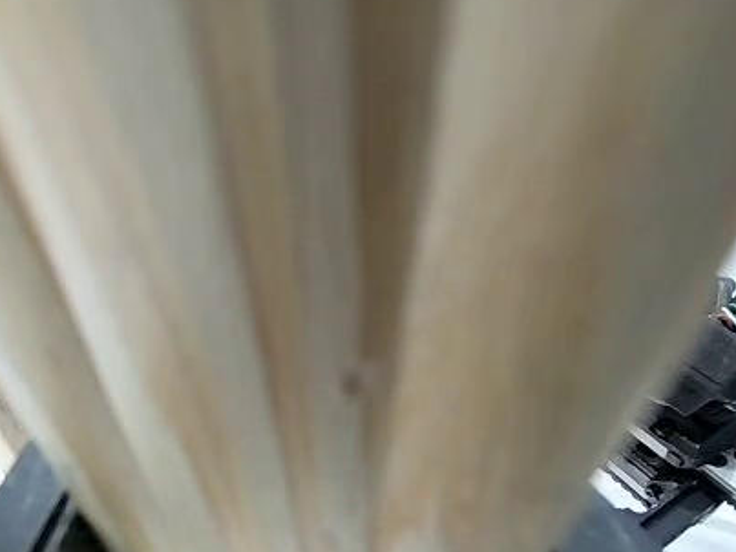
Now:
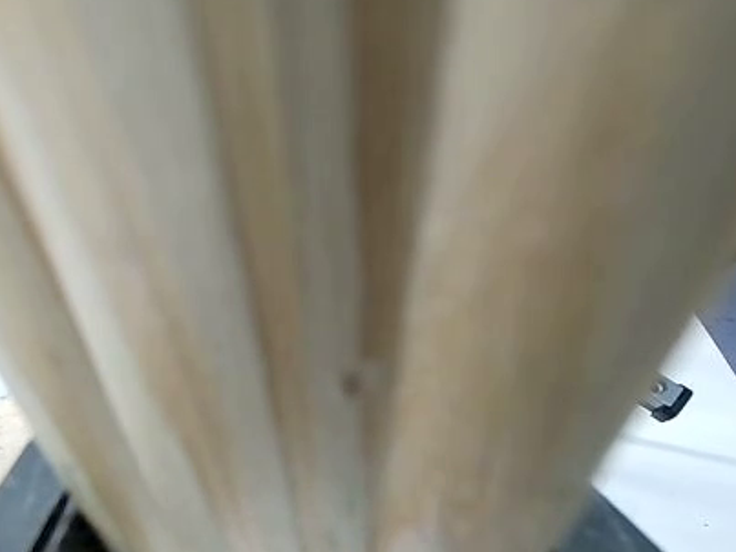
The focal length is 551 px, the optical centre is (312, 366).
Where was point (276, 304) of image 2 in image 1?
moved
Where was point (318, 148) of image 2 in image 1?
moved
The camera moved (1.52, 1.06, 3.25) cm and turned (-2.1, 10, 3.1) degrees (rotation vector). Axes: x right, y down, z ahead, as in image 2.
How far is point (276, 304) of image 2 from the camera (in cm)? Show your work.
Match in image 1: it moved, so can't triangulate
Depth ≈ 3.9 cm
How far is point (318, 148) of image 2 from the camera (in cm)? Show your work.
Match in image 1: it moved, so can't triangulate
Depth ≈ 3.4 cm
